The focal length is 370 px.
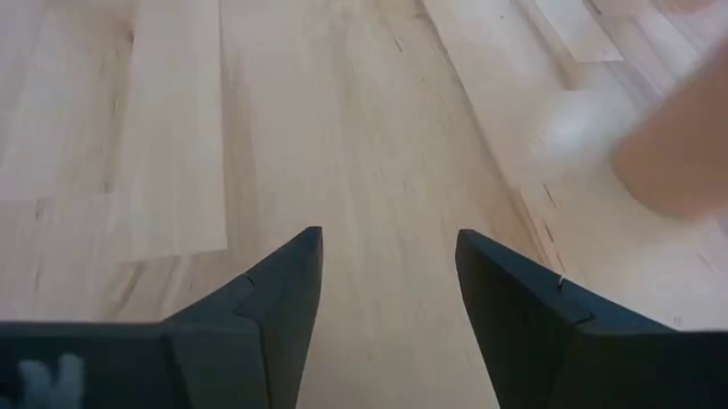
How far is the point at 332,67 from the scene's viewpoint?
21.5cm

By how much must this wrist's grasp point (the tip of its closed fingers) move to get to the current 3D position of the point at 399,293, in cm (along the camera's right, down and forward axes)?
(0.6, 1.8, 4.5)

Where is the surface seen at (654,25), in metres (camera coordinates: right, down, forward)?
(0.231, -0.142, 0.288)

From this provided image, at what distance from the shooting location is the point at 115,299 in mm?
138

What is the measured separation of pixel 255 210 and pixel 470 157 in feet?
0.371

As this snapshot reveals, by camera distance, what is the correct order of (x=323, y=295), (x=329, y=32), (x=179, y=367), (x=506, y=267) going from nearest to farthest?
(x=179, y=367) → (x=506, y=267) → (x=323, y=295) → (x=329, y=32)

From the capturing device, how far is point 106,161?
0.543 feet

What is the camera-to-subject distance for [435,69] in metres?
0.226

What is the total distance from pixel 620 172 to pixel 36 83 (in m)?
0.308

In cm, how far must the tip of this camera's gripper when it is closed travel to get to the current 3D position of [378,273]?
4.9

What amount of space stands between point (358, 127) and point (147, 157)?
0.337 feet

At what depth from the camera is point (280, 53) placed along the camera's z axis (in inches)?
8.47

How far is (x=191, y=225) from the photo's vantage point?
0.512 ft

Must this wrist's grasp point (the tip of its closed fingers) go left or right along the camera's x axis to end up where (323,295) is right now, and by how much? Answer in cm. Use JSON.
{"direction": "left", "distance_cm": 2.6}

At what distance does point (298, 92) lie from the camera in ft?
0.662

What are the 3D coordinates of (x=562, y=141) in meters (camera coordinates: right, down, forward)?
(0.116, -0.037, 0.211)

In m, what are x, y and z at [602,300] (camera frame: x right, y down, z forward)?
(0.044, 0.017, 0.067)

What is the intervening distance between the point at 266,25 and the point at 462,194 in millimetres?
157

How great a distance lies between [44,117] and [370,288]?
0.564ft

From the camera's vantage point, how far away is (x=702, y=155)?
0.538 feet

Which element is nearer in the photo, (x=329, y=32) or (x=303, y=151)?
(x=303, y=151)

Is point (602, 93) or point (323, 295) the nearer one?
point (323, 295)

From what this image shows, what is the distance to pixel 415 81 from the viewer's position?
0.219 meters

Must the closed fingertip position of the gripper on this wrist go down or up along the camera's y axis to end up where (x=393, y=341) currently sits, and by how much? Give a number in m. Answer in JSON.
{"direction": "down", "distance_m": 0.035}

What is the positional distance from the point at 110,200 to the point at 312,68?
0.405ft

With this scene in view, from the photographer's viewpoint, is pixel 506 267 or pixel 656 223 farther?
pixel 656 223

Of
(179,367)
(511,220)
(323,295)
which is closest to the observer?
(179,367)
